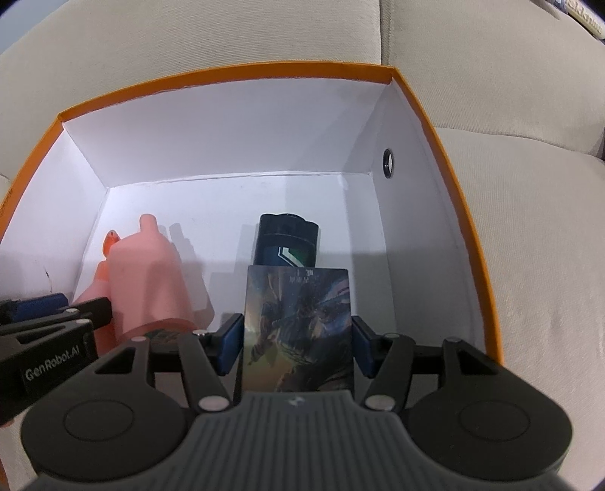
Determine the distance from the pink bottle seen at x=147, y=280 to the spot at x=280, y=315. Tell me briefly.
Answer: 9.4 centimeters
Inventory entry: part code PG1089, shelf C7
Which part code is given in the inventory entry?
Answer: The part code is PG1089.
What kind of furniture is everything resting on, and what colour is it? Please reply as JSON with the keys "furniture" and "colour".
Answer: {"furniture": "sofa", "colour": "beige"}
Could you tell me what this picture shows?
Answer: A black gripper reaches into an open white box with an orange rim, with a small picture-covered box between its fingers and pink bottle-like items and a dark cylindrical object nearby.
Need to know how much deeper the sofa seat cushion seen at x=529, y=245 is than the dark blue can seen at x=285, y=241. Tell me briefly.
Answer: by 3.7 centimeters
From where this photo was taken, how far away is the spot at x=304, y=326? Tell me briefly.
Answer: Roughly 12.4 centimeters.
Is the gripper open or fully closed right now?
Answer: It is partly open, with its fingers on either side of an object.
